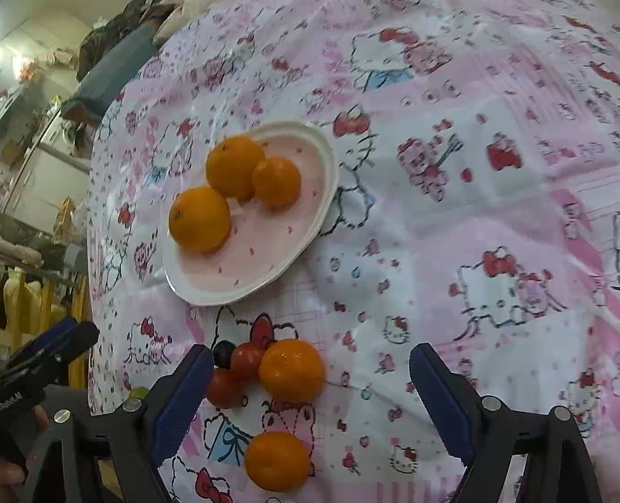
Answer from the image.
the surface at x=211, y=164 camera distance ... 9.8 inches
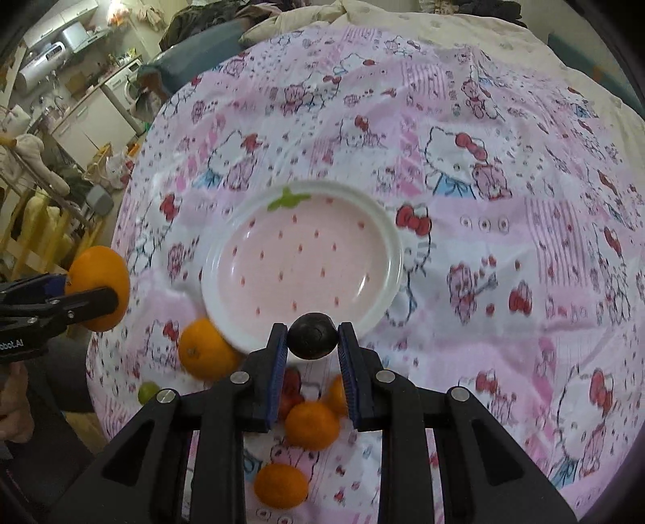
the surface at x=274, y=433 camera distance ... 7.3 inches
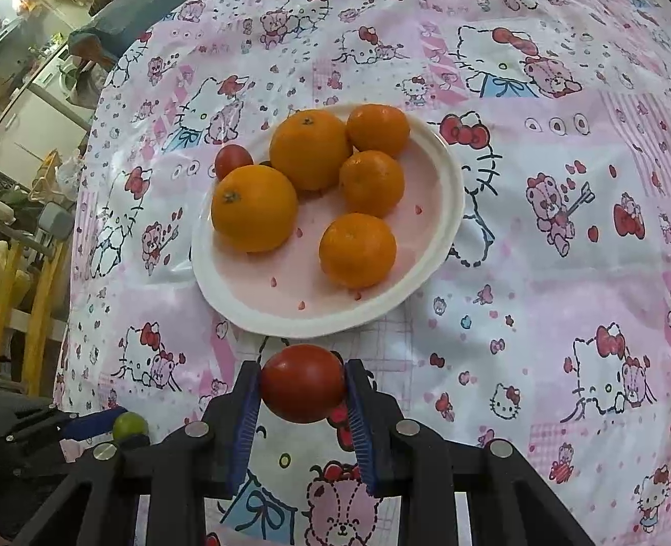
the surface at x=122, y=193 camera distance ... 11.5 inches
